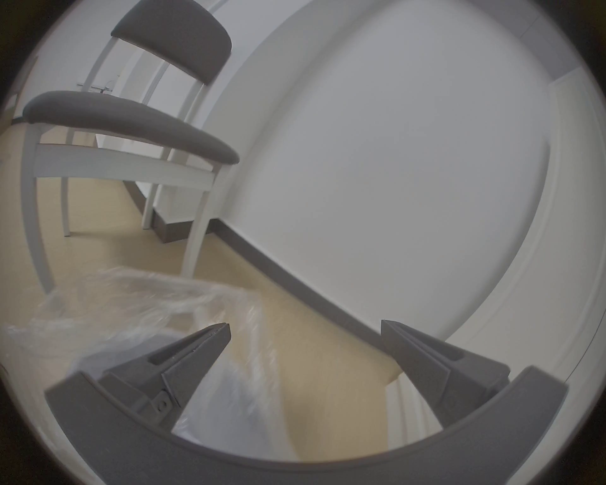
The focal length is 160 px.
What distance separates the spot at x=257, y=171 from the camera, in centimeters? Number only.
66.6
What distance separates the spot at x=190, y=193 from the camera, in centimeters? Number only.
52.4
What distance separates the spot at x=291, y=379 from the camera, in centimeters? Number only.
38.9
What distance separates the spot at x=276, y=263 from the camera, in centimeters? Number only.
72.8
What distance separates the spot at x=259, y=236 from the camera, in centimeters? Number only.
72.7
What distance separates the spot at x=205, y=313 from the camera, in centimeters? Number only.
42.0
